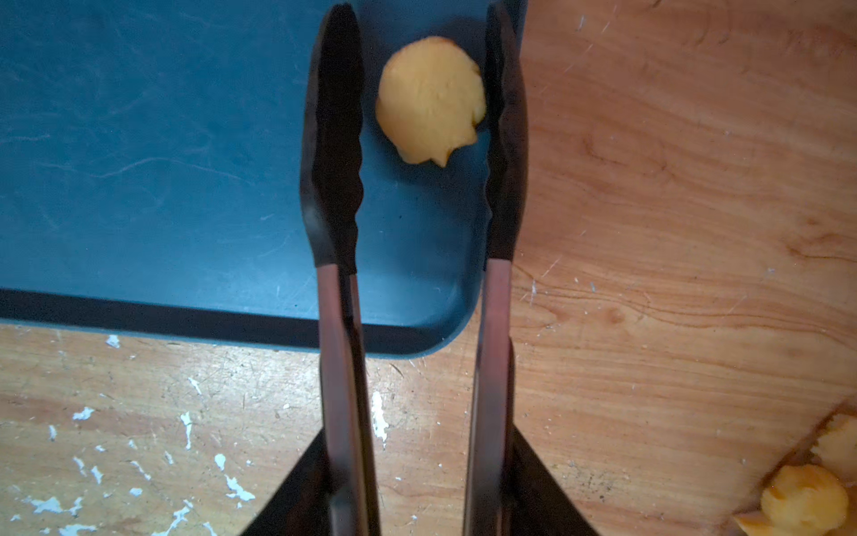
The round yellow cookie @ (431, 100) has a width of 0.039 metres.
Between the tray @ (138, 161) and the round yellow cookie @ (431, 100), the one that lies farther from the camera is the tray.
